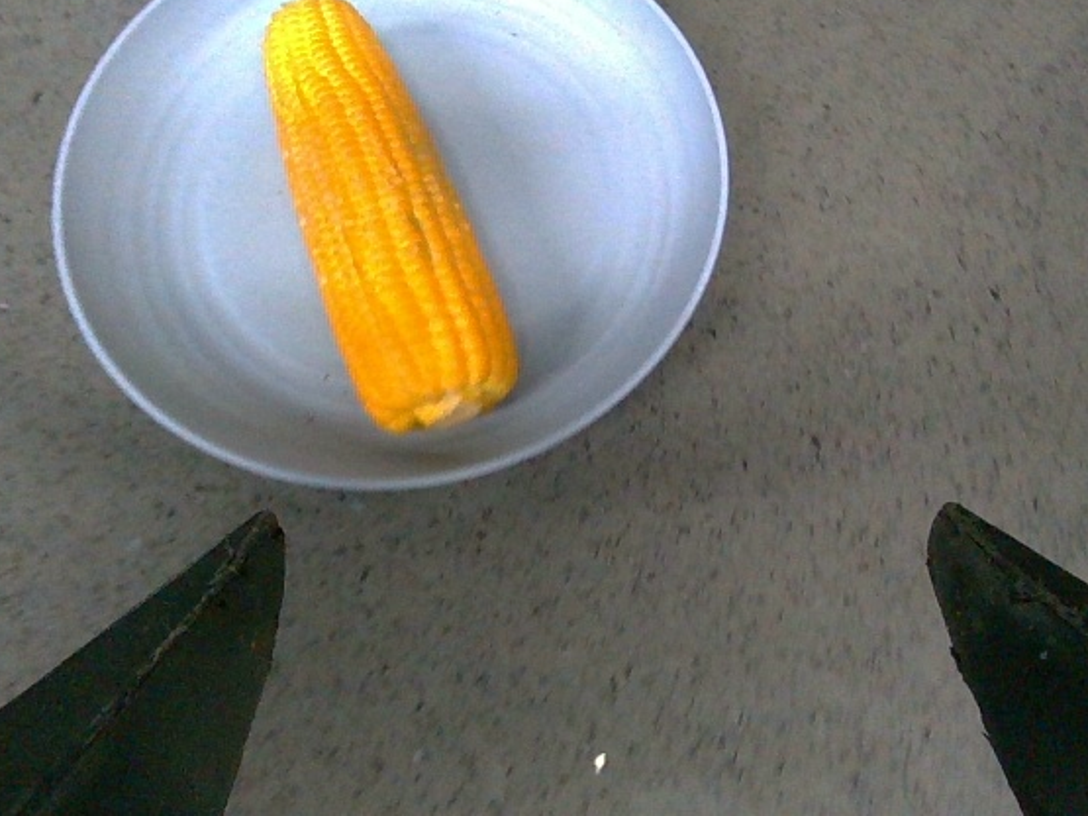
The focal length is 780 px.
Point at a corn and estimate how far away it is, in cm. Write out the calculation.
Position in the image: (414, 310)
Edges: (304, 237), (450, 183)
Span in pixels = sqrt((450 - 304)^2 + (237 - 183)^2) = 156 px
True span ≈ 4.8 cm
Depth = focal length * true span / span in pixels = 780 * 4.8 / 156 = 24.0 cm
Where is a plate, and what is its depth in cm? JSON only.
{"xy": [563, 95], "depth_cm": 29.7}
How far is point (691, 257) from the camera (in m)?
0.259
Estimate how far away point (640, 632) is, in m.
0.239
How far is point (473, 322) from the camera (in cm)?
22.7
